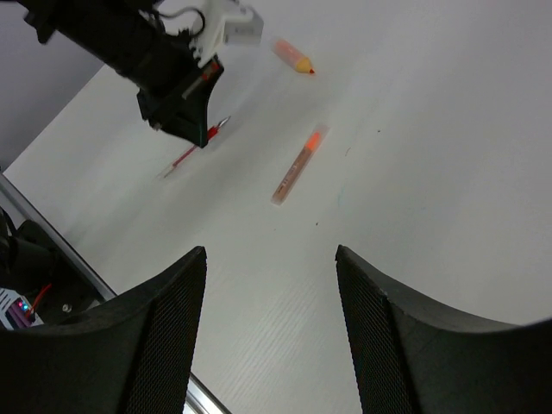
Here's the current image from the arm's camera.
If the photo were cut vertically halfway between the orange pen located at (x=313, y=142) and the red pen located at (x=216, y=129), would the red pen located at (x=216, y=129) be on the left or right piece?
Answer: left
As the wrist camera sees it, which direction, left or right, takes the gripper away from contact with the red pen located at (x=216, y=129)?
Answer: right
